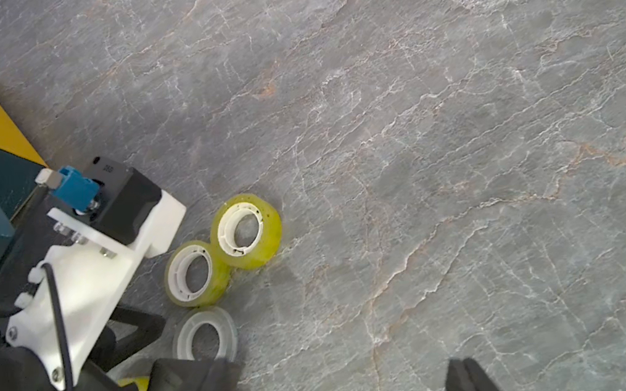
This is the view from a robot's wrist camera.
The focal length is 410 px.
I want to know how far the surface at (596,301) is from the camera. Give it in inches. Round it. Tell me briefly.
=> The distance from the camera to the surface at (596,301) is 9 in.
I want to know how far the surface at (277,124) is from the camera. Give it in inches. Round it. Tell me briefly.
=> The distance from the camera to the surface at (277,124) is 13 in.
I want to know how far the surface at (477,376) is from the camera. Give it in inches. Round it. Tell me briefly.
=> The distance from the camera to the surface at (477,376) is 3 in.
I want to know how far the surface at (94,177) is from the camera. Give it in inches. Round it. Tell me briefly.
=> The distance from the camera to the surface at (94,177) is 8 in.
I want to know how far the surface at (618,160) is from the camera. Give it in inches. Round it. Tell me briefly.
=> The distance from the camera to the surface at (618,160) is 10 in.
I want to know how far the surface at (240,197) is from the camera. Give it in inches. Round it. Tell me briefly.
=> The distance from the camera to the surface at (240,197) is 12 in.
